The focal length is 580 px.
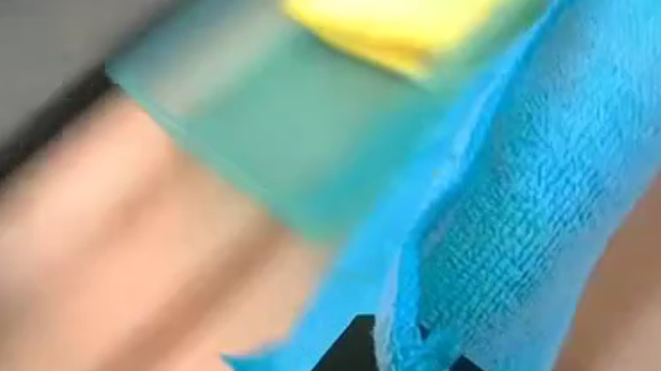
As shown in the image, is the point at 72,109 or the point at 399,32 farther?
the point at 72,109

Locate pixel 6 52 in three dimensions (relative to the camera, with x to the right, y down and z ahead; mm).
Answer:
(-1185, -481, 2133)

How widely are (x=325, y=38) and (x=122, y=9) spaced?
1.90 meters

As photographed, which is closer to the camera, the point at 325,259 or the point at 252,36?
the point at 325,259

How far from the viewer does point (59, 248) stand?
0.39 metres

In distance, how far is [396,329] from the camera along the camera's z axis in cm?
8.8

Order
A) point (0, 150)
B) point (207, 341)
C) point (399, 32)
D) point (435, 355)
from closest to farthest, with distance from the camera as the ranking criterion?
point (435, 355) < point (207, 341) < point (399, 32) < point (0, 150)

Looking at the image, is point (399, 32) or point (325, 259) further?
point (399, 32)

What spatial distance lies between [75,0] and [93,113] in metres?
2.00

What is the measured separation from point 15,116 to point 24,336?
1.79m

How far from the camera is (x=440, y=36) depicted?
1.196 ft

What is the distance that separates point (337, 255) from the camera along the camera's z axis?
33.2 centimetres

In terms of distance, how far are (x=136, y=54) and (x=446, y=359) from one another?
41.3cm

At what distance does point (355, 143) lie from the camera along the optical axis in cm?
37.6

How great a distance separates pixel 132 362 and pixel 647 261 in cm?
28.3

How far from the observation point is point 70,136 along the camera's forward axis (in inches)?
17.82

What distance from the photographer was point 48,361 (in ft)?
1.11

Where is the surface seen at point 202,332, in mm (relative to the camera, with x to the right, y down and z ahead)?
(-74, 85, 325)

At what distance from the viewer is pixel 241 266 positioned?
0.34 metres

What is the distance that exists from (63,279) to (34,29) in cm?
212.2

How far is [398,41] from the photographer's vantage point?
382mm

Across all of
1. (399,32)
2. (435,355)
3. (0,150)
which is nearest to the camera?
(435,355)

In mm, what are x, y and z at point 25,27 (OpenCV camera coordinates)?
(-1144, -588, 2202)
